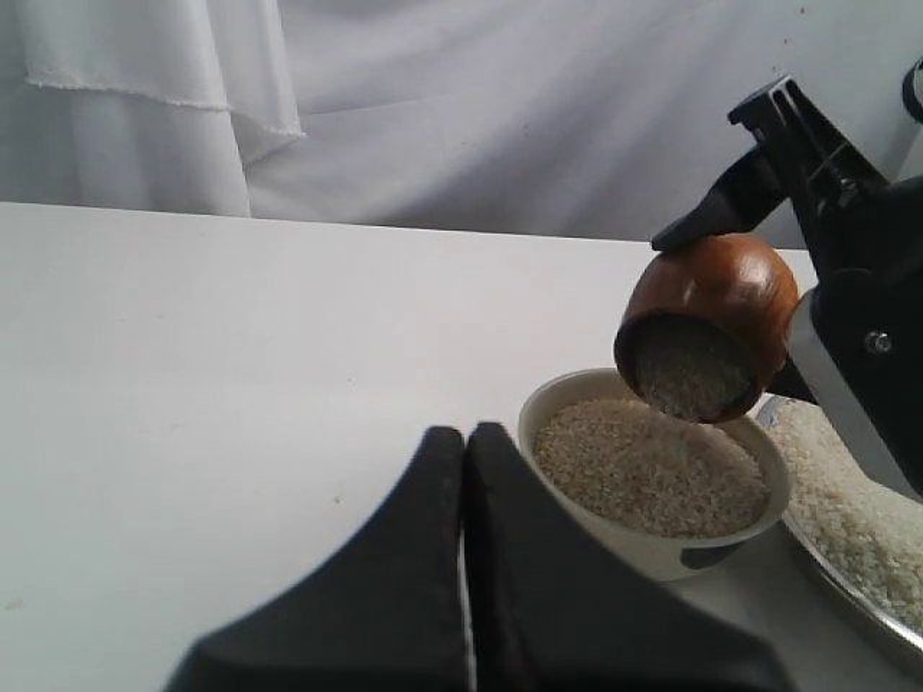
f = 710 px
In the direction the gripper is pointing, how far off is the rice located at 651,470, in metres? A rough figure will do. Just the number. 0.22
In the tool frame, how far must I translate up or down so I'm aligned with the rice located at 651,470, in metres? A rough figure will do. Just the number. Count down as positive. 0.13
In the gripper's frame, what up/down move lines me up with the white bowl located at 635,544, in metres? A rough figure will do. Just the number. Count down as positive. 0.13
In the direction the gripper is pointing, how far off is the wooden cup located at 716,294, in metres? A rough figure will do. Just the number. 0.17
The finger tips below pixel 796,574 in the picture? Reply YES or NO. NO
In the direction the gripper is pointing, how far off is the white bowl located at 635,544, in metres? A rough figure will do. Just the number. 0.16
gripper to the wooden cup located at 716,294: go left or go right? right
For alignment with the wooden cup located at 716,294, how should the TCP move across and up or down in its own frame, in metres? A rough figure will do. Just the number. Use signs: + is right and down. [0.10, 0.02]
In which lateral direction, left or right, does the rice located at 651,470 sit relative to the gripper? right
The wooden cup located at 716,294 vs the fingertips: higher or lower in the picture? higher
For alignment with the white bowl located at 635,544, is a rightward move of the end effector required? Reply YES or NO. YES
